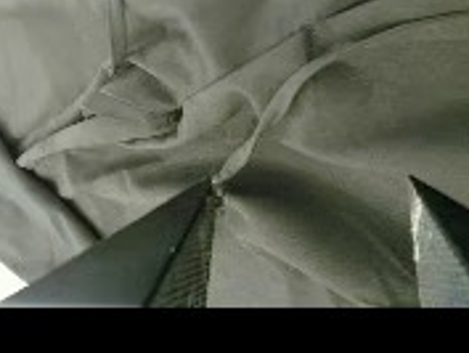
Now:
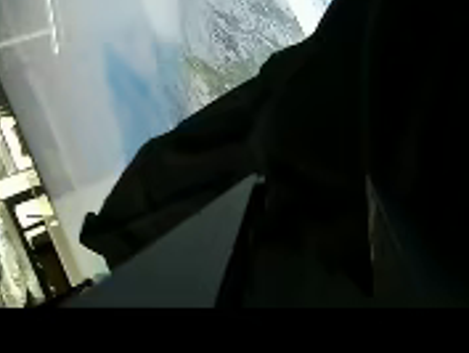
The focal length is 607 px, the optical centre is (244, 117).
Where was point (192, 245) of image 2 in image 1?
on the gripper
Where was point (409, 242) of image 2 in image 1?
on the gripper
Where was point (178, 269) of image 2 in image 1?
on the gripper
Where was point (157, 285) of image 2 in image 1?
on the gripper
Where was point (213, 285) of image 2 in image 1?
on the gripper
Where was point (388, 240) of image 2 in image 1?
on the gripper
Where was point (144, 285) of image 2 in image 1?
on the gripper
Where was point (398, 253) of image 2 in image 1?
on the gripper
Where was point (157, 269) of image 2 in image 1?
on the gripper
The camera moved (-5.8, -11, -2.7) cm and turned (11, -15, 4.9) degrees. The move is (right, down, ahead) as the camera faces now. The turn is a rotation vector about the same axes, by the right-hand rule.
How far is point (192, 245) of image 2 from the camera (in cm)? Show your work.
In image 1: it moves with the camera, so can't triangulate
Estimated depth ≈ 12.3 cm
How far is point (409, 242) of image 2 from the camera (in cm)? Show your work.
In image 1: it moves with the camera, so can't triangulate
Estimated depth ≈ 12.7 cm
